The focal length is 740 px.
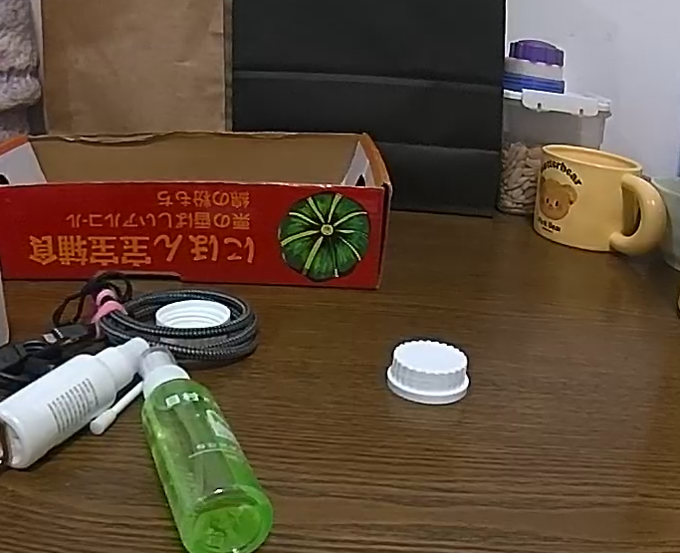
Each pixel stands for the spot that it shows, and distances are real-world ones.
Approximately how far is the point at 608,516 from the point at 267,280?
284mm

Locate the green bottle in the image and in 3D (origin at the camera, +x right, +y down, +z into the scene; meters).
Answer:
(204, 470), at (-0.045, 0.065, 0.239)

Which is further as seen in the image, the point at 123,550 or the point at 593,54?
the point at 593,54

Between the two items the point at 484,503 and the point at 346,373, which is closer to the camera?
the point at 484,503

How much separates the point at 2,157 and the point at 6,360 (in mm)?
331

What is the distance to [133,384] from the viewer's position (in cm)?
34.3

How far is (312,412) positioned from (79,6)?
58.1cm

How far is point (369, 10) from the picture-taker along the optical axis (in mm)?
662

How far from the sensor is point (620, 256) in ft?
2.054

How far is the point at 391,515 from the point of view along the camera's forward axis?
27.1 cm

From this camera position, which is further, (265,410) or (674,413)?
(674,413)

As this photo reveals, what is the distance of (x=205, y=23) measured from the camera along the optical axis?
718mm

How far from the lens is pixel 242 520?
0.235 metres

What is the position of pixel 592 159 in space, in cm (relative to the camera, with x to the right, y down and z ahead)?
(24.3, -11.5, 67.3)

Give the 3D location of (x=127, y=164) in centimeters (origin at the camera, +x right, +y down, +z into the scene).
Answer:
(-20.0, -11.1, 68.8)

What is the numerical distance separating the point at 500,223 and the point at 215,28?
0.340 metres

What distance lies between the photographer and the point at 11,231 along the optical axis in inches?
18.61

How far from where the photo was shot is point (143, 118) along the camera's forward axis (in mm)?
736
